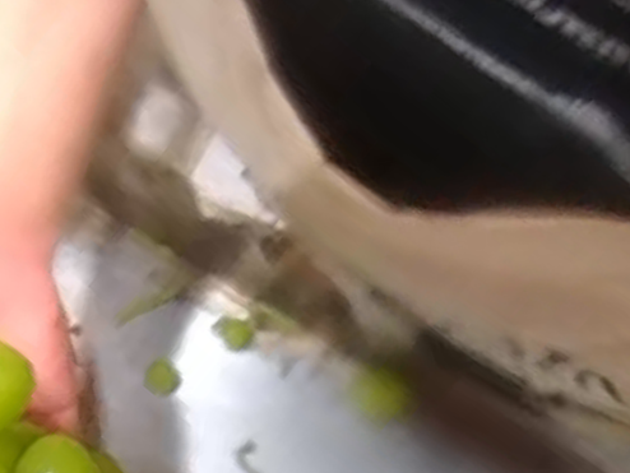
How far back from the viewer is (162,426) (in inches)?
18.09

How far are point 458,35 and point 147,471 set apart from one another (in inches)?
11.65

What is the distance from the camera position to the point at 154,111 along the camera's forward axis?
0.448 meters

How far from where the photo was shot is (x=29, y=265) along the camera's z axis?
0.350 meters

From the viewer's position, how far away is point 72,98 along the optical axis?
0.359 metres

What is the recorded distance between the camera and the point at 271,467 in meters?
0.459

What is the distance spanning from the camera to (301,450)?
0.464 meters

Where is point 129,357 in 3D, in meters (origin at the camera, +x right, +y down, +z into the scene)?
(-0.089, 0.058, 0.478)

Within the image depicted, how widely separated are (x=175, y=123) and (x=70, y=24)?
0.099 m

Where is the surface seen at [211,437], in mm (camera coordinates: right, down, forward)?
(-48, 93, 459)

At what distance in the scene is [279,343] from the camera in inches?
18.71

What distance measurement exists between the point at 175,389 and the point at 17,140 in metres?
0.162

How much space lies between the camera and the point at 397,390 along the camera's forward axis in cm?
48.1

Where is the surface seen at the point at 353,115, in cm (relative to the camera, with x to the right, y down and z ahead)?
(0.6, -2.0, 18.0)

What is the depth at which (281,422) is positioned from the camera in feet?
1.529
